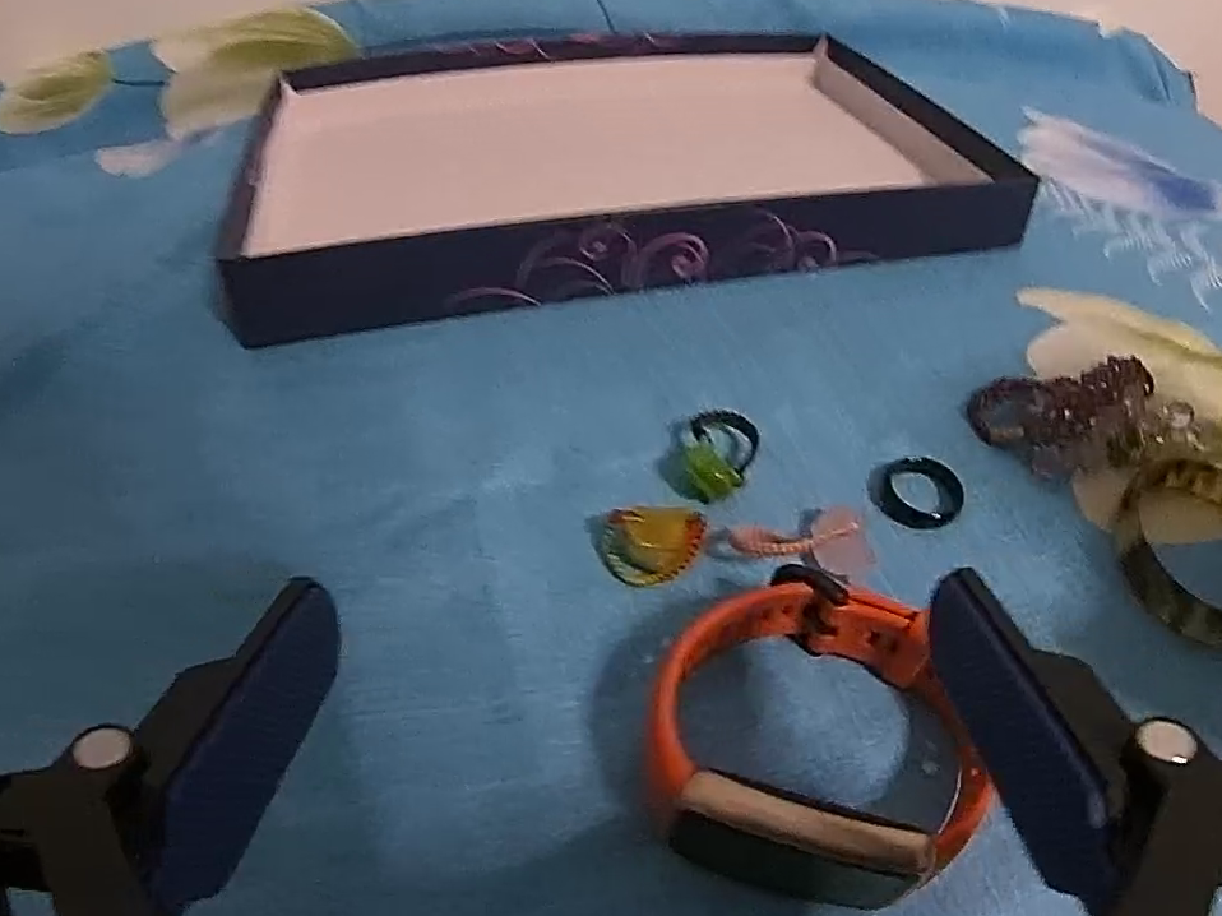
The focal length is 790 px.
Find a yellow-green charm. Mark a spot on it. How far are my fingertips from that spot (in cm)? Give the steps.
Where the fingertips would meet: at (628, 569), depth ≈ 13.1 cm
Yellow-green charm: at (653, 545), depth ≈ 16.2 cm
Forward = object depth - fingertip depth = 16.2 - 13.1 = 3.1 cm
Right of the fingertips ≈ 0.5 cm
Down from the fingertips ≈ 0.3 cm
Distance = sqrt(forward^2 + right^2 + down^2) = sqrt(3.1^2 + 0.5^2 + 0.3^2) = 3.2 cm
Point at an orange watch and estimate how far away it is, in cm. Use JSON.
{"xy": [817, 749], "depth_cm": 13.3}
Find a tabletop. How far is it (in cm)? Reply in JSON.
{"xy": [26, 436], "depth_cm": 18.1}
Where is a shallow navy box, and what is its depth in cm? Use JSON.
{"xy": [625, 277], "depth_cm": 24.5}
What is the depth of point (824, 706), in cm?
14.1
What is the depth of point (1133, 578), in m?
0.16
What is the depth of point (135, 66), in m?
0.37
